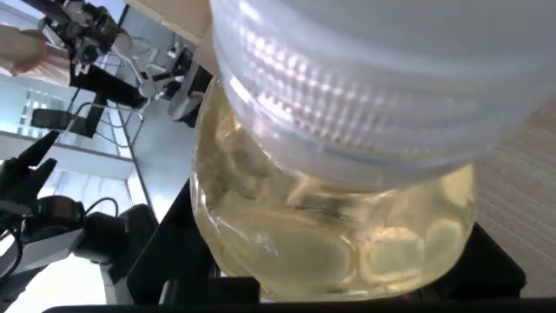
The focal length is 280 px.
Query: How much distance separates the camera from point (133, 231)? Tell me briefly.
Result: About 694 millimeters from the camera.
Query: Tell me if point (37, 267) is nearer to the camera than 230 millimeters.
Result: no
Query: Between point (517, 254) and point (69, 241), which is further from where the shot was taken? Tell me briefly.
Result: I think point (69, 241).
